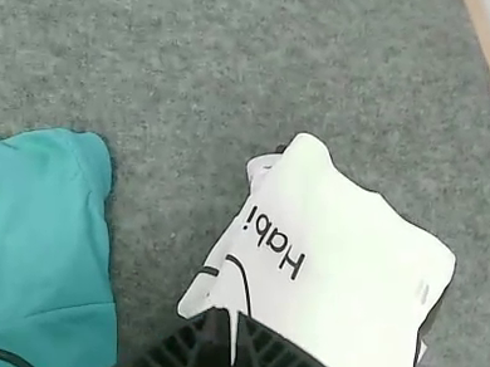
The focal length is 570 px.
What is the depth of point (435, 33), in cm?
52.2
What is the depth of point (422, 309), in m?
0.363
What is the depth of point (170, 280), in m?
0.361
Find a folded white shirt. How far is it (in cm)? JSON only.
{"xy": [344, 270], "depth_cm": 35.7}
